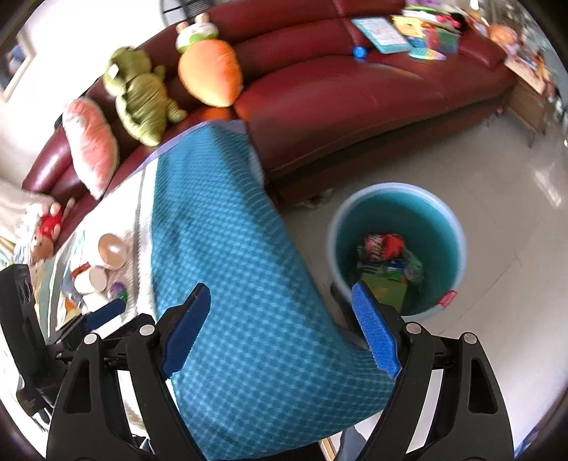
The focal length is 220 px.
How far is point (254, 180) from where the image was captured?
39.1 cm

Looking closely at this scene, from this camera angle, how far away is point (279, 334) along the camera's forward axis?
22.0 cm

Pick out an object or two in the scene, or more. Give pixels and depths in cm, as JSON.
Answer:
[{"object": "green box", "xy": [383, 292], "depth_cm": 36.4}, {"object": "red sofa", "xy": [355, 95], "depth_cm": 54.2}, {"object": "red crushed can", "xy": [384, 244], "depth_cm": 40.8}]

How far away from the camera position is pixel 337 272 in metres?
0.30

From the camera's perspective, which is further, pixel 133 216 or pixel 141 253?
pixel 133 216

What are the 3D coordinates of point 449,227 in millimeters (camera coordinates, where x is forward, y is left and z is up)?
(283, -281, 2)

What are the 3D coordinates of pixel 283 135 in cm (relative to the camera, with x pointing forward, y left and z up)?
(55.3, -0.8, 25.3)

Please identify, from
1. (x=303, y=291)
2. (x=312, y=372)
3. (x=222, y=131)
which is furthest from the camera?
(x=222, y=131)

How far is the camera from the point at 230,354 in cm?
22.0

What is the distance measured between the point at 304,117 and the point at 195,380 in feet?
2.08

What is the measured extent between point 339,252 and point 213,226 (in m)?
0.21

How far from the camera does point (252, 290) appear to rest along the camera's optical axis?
25.4 centimetres

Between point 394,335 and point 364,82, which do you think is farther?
point 364,82

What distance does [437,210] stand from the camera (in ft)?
0.99

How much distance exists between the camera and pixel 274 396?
18.5 cm

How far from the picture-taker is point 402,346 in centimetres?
6.5

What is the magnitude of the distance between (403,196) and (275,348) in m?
0.32

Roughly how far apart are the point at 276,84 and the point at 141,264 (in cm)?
74.8
